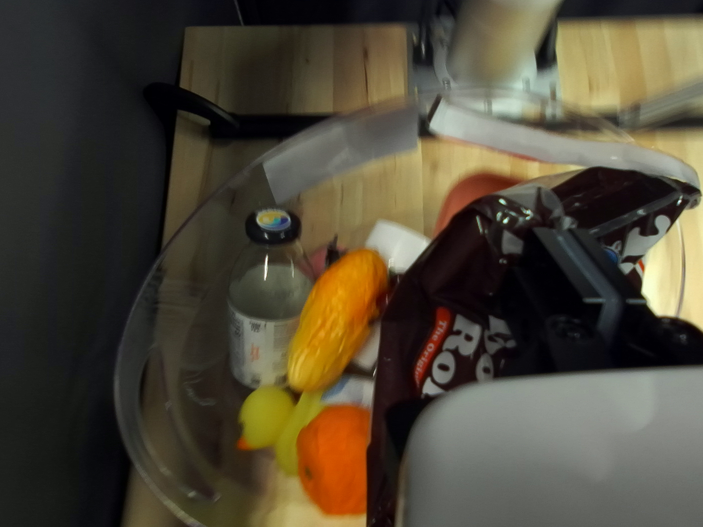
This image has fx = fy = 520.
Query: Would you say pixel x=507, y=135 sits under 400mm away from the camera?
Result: yes
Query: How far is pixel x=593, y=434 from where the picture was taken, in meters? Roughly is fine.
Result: about 0.07m
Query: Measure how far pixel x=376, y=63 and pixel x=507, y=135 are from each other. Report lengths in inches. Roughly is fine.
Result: about 17in
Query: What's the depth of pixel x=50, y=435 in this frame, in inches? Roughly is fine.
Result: about 17in
